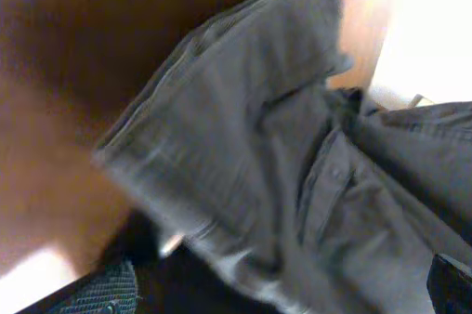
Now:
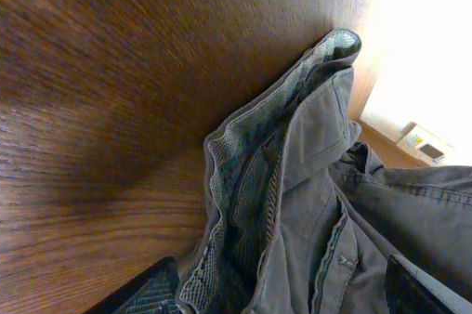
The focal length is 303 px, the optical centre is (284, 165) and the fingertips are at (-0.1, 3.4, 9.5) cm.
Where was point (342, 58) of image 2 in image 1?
out of view
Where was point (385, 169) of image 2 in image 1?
[380, 112]
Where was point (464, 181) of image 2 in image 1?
[459, 116]
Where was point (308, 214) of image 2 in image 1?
[297, 124]
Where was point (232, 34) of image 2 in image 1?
out of view
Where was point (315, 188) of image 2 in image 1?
[304, 102]
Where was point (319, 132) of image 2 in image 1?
[300, 39]
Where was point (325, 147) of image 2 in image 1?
[309, 56]
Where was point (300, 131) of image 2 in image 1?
[278, 35]
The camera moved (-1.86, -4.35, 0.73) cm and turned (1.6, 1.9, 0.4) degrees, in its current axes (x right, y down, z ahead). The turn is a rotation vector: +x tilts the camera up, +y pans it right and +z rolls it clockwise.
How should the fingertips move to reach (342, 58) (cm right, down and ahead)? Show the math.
In image 1: out of view, so can't triangulate
Depth ~ 22.3 cm
Right of the camera = (x - centre x) * depth / focal length = (342 - 284) * 22.3 / 303 = 4.3 cm
Down from the camera = (y - centre y) * depth / focal length = (58 - 165) * 22.3 / 303 = -7.9 cm
Offset = (right, down, depth) - fingertips = (4.3, -7.9, 22.3) - (-0.1, 3.4, 9.5) = (4.4, -11.3, 12.8) cm
Would closing now pinch that exact spot? no
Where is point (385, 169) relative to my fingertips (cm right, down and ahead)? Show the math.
In image 1: (380, 112)
Lens distortion: small
Without the rotation = (380, 112) rotated by (-1.6, -1.9, -0.4) degrees = (368, 121)
Parallax in y = 121 - 169 = -48 px
Pixels from centre = 121 - 165 = -44 px
Depth = (focal length * move down - pixels from centre * move ahead) / parallax = (303 * (-4.35) - (-44) * 0.73) / (-48) = (-1318.05 - (-32.12)) / (-48) = -1285.93 / (-48) = 26.8 cm
Right of the camera = (x - centre x) * depth / focal length = (385 - 284) * 26.8 / 303 = 8.9 cm
Down from the camera = (y - centre y) * depth / focal length = (169 - 165) * 26.8 / 303 = 0.4 cm
Offset = (right, down, depth) - fingertips = (8.9, 0.4, 26.8) - (-0.1, 3.4, 9.5) = (9.0, -3.0, 17.3) cm
Would closing now pinch that exact spot? no
